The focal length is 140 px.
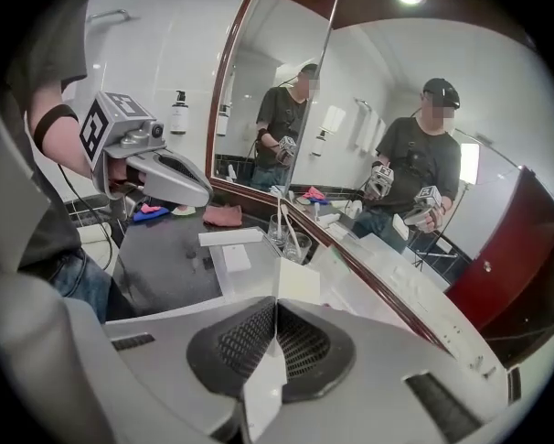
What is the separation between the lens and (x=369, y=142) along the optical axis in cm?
98.9

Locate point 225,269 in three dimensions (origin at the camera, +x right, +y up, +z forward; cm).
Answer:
(-12.7, -11.6, 31.5)

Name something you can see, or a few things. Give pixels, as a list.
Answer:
- flat white toiletry packet (296, 279)

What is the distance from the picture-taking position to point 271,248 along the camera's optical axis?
414 mm

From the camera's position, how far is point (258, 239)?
43.6 centimetres

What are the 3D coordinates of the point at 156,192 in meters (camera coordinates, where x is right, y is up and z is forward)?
(-0.127, 0.032, 0.118)

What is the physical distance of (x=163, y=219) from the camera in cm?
47.4

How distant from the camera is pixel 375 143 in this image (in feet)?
3.399

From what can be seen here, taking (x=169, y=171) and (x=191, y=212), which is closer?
(x=169, y=171)

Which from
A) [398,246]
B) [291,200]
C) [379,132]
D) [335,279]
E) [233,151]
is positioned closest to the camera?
[335,279]

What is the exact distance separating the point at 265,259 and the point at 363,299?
0.290m

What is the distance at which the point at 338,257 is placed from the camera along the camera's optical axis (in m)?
0.309

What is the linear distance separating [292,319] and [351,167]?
141.5cm

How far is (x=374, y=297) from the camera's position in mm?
273

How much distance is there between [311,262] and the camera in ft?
1.480

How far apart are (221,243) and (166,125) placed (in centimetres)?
51.7

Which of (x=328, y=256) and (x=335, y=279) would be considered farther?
(x=328, y=256)

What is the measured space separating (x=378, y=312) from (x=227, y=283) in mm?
382
